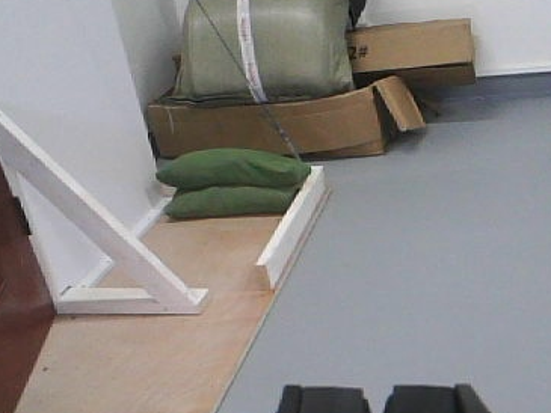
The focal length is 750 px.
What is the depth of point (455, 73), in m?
2.829
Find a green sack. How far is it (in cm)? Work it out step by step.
Location: (215, 168)
Edge pixels: (160, 170), (306, 165)
Size in pixels = sqrt((306 - 160)^2 + (170 - 165)^2) = 146 px
Actual size: about 46.9 cm
Depth = focal length * actual size / size in pixels = 750 * 46.9 / 146 = 240.9 cm
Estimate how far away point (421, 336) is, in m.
1.707
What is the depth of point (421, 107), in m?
3.101
